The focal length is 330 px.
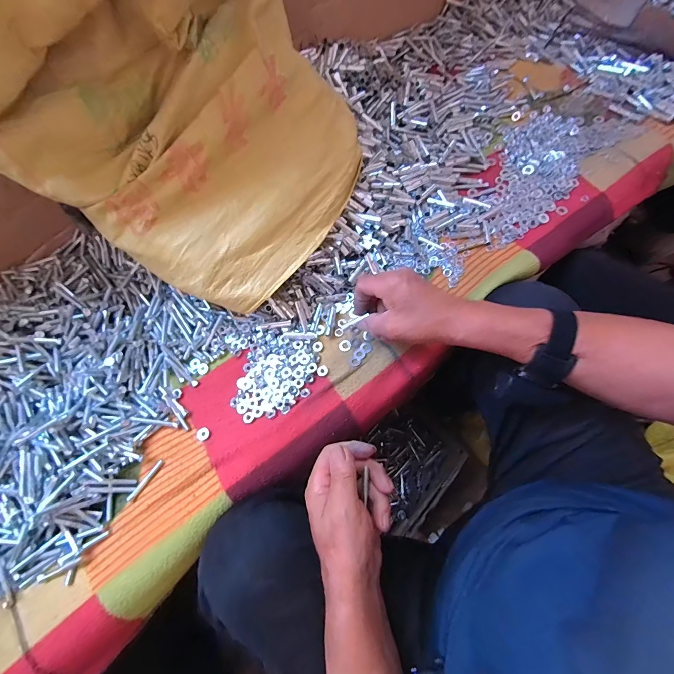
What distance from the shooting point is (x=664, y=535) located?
0.787 ft

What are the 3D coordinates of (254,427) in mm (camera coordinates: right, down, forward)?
(-108, 118, 438)

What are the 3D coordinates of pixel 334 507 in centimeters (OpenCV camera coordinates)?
(-0.2, 16.3, 31.9)

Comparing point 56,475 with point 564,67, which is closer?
point 56,475

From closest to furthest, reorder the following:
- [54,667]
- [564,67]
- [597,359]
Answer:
1. [597,359]
2. [54,667]
3. [564,67]

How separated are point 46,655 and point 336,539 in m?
0.356

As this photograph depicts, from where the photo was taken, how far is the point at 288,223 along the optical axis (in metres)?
0.432

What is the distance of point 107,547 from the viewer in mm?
402

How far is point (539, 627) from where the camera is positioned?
24.9 cm

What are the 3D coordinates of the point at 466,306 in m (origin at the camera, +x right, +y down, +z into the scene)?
(0.143, -0.034, 0.369)

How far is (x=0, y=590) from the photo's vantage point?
38.3 centimetres

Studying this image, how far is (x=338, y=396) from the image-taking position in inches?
17.32

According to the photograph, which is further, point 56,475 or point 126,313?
point 126,313

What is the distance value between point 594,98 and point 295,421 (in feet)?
2.484

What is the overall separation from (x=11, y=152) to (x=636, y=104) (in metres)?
0.902

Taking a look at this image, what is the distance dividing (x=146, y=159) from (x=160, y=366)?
262 millimetres

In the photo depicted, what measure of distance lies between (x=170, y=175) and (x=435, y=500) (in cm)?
68.3

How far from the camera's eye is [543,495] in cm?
35.1

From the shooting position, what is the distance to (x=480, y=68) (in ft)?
2.010

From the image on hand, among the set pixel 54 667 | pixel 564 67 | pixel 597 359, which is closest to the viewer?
pixel 597 359

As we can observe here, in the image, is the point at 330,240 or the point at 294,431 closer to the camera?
the point at 294,431

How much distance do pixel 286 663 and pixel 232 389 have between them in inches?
11.50

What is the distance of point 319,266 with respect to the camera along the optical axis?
0.496 m
